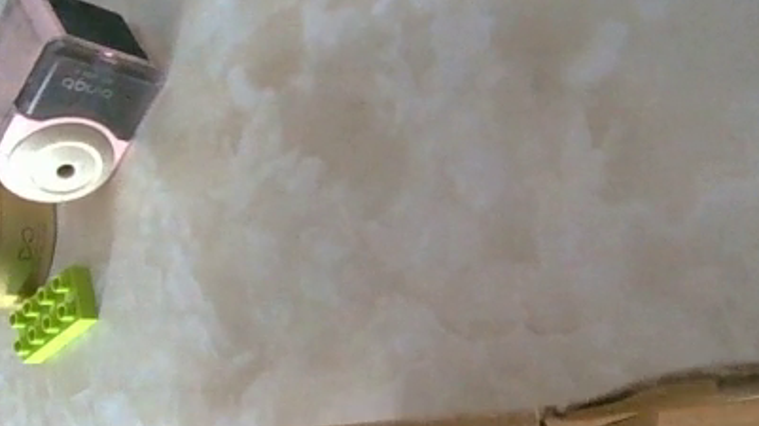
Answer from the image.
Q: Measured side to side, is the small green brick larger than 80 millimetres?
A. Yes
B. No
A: B
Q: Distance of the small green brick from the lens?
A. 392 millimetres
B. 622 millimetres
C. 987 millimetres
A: A
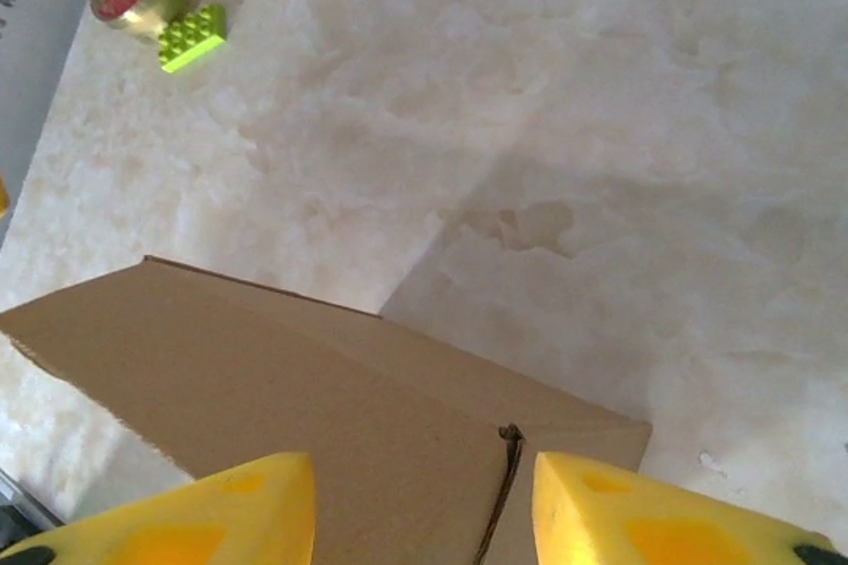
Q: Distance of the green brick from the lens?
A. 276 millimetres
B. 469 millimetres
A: B
